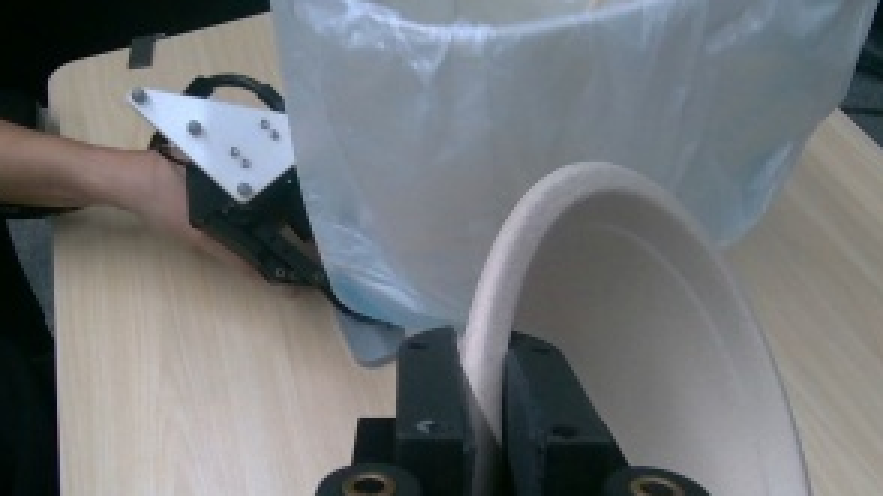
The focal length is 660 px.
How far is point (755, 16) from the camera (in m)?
0.199
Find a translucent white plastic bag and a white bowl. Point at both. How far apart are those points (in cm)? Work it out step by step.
Translucent white plastic bag: at (467, 85), depth ≈ 19.1 cm
White bowl: at (605, 281), depth ≈ 18.8 cm
Offset in the image plane ≈ 7.0 cm
Depth offset = 19.1 − 18.8 = 0.3 cm
Straight-line distance = √(offset in the image plane² + depth offset²) = √(7.0² + 0.3²) = 7.0 cm
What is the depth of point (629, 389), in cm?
19.9
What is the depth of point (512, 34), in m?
0.183
